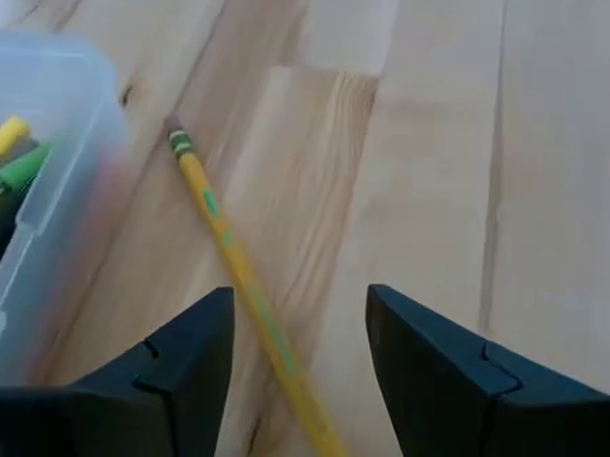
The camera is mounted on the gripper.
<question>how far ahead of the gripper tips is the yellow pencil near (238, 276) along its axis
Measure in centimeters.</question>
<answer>3.3 centimeters</answer>
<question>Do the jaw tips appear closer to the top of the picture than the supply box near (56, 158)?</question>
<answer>No</answer>
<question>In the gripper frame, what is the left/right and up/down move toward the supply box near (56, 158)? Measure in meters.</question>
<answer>0.073 meters left and 0.030 meters up</answer>
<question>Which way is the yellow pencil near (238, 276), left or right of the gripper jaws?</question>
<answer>Left</answer>
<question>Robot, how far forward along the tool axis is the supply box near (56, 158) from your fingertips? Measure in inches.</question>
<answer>1.5 inches</answer>
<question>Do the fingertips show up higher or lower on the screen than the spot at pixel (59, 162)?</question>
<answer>Lower</answer>
